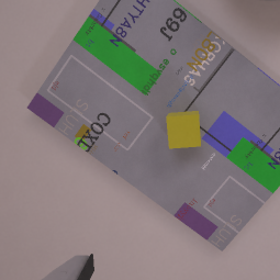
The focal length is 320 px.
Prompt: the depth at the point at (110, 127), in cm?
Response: Its depth is about 31.2 cm.

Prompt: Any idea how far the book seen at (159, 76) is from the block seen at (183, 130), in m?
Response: Straight line: 0.058 m.

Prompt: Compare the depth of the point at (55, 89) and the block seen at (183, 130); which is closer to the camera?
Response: The block seen at (183, 130) is the nearer one.

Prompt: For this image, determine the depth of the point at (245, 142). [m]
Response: It's 0.290 m away.

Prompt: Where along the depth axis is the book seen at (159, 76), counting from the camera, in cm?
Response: Depth: 29.3 cm.

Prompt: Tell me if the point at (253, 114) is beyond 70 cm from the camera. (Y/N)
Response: N

